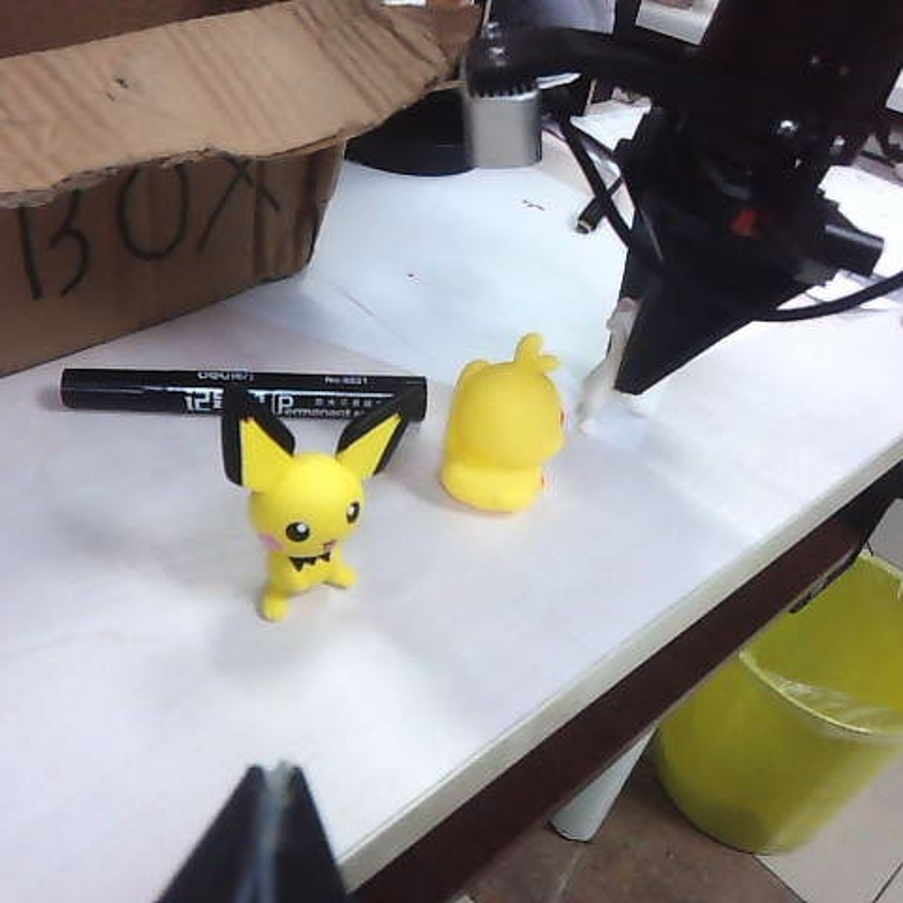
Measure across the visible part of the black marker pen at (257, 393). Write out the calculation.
Actual size ≈ 13.7 cm
Opposite edges: (60, 388), (425, 398)
Size in pixels = √((425 − 60)² + (398 − 388)²) = 365 px
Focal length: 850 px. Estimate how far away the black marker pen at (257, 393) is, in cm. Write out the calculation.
Distance = focal length × actual size ÷ size in pixels = 850 × 13.7 ÷ 365 = 31.9 cm
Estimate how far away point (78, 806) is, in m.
0.206
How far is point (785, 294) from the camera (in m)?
0.279
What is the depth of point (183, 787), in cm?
21.2
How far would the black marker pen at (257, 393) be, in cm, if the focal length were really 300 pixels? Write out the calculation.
Distance = focal length × actual size ÷ size in pixels = 300 × 13.7 ÷ 365 = 11.3 cm
